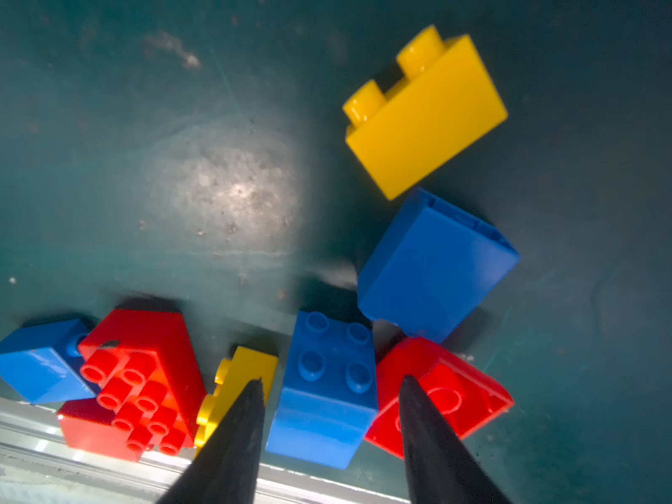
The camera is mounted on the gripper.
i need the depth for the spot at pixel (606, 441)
15.1 centimetres
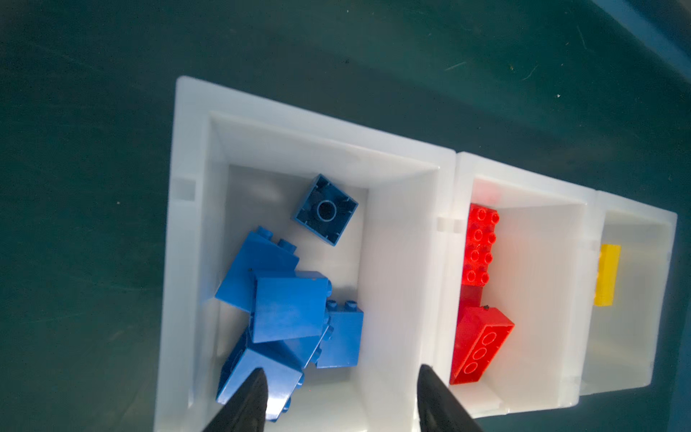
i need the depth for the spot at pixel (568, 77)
25.5 centimetres
